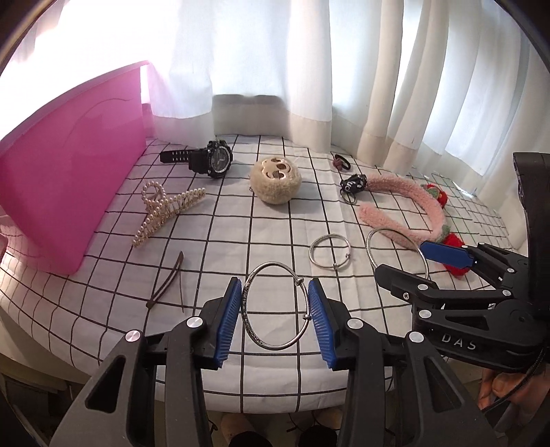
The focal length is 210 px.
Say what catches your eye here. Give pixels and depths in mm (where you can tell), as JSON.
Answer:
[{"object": "black watch", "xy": [210, 158], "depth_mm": 267}, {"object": "brown hair clip", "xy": [168, 279], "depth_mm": 190}, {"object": "pink bin", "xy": [69, 172]}, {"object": "checked cloth", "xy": [206, 241], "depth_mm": 227}, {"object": "silver clasp bangle", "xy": [275, 348]}]

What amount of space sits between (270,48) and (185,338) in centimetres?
43.3

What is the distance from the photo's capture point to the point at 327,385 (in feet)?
0.463

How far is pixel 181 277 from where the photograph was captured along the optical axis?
19.5 cm

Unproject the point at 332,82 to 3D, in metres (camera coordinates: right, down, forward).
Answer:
(0.112, -0.288, 0.326)

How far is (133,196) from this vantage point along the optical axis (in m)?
0.263

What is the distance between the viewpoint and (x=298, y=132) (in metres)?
0.369

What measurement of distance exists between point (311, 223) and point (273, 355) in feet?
0.526

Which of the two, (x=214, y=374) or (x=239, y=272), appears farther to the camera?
(x=239, y=272)

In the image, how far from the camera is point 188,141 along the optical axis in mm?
352

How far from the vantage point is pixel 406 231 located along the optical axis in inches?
9.26

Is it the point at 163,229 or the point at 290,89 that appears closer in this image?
the point at 163,229

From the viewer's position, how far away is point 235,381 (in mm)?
138

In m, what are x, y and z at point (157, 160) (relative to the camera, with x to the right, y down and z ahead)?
(-0.213, -0.127, 0.327)

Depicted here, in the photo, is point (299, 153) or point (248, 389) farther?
point (299, 153)

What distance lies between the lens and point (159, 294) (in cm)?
17.9

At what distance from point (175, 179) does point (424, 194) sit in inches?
16.30

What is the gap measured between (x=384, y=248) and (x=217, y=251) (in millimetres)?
204
